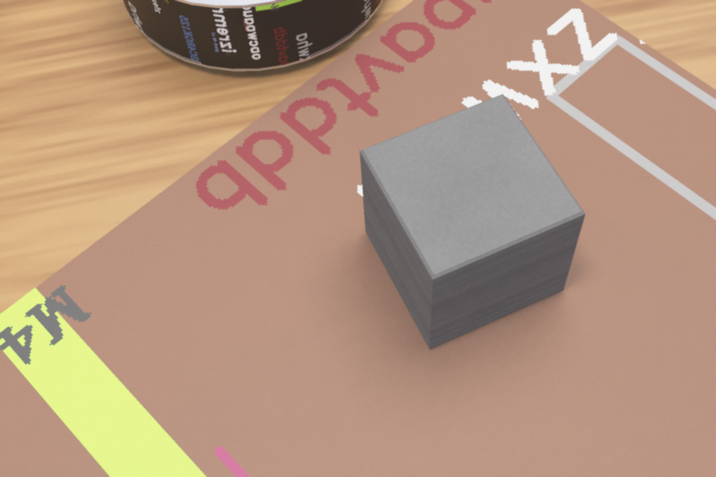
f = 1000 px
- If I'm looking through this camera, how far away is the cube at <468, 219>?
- 22.2 cm.
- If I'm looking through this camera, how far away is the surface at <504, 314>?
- 24.9 cm.
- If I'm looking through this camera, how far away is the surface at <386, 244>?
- 24.6 cm.
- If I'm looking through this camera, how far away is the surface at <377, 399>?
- 24.2 cm.
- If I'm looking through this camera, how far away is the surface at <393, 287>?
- 25.7 cm.
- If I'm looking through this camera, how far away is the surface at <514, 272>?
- 23.1 cm.
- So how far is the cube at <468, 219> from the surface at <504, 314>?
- 3.8 cm.
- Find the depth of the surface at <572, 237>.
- 22.9 cm.
